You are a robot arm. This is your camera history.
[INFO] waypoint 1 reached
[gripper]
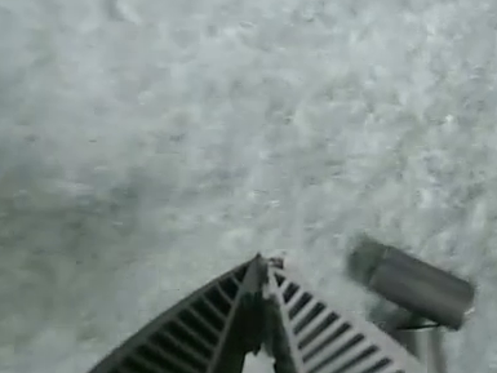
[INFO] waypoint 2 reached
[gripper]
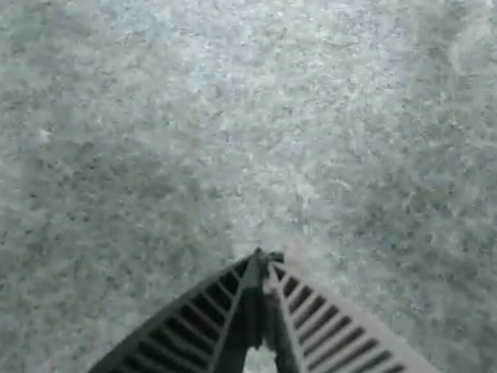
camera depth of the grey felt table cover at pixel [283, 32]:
9 in
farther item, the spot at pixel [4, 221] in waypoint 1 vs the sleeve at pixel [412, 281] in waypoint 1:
the spot at pixel [4, 221] in waypoint 1
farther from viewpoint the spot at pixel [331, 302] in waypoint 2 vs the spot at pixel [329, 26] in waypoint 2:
the spot at pixel [329, 26] in waypoint 2
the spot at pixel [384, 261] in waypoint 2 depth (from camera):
7 in
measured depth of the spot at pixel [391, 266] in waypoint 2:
7 in
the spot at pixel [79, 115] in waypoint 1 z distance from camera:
10 in
